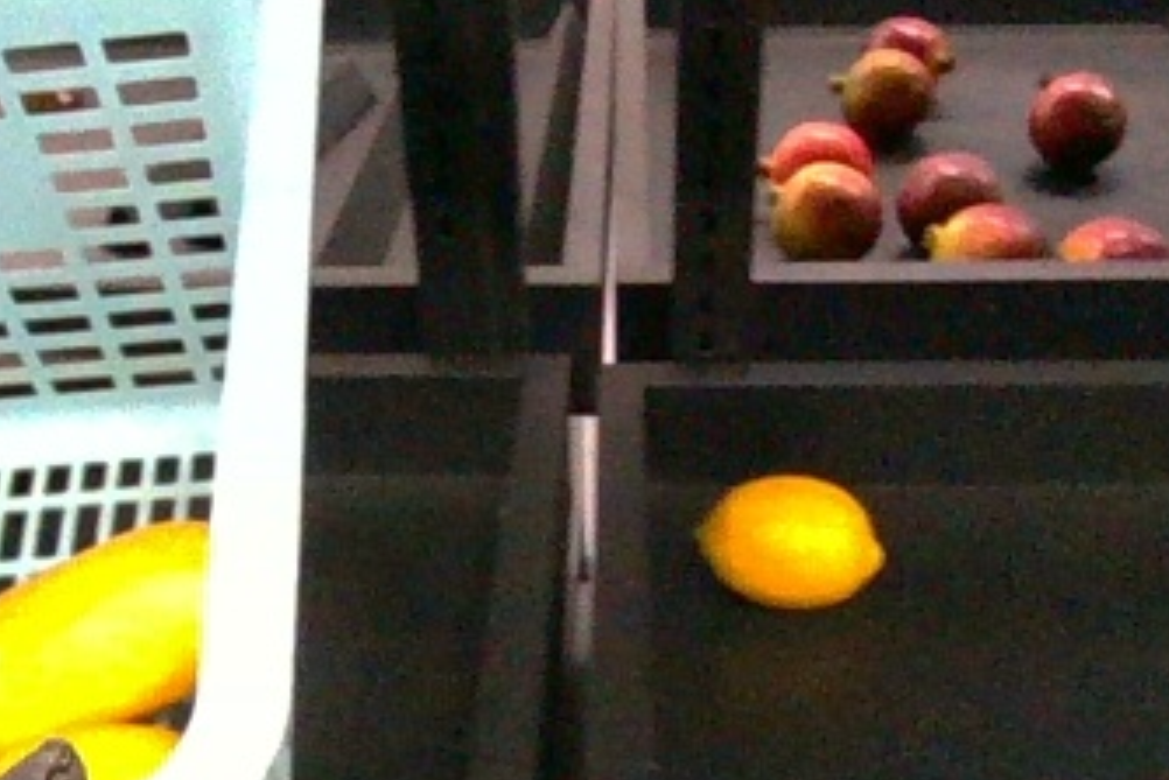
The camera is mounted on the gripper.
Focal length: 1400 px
In terms of the image's left and right, which way does the small yellow fruit near [99, 638] go to reach the lemon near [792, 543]? -> Right.
Left or right: which way does the red apple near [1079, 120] travel to reach the small yellow fruit near [99, 638] in this shot? -> Left.
Is the lemon narrow enough for the fingers, given they open to 7 cm? Answer yes or no. -> No.
Direction in the image for moving the red apple to the small yellow fruit near [99, 638]? Answer up or down. -> Down.
Picture-wise, does getting the red apple to the lemon require moving it down or up? -> Down.
The lemon stays put while the small yellow fruit near [99, 638] is moved to it. Is that move closer to the camera or farther from the camera? -> Farther.
camera-relative depth of the lemon versus the red apple: farther or closer? -> Closer.
